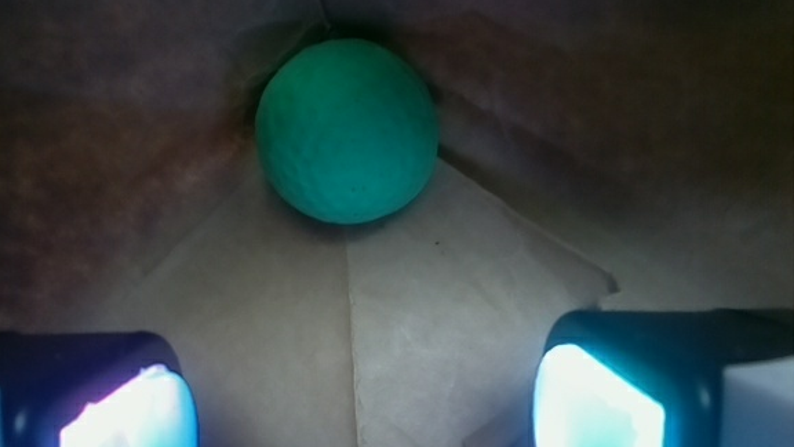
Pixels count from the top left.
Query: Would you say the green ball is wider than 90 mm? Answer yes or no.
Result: No.
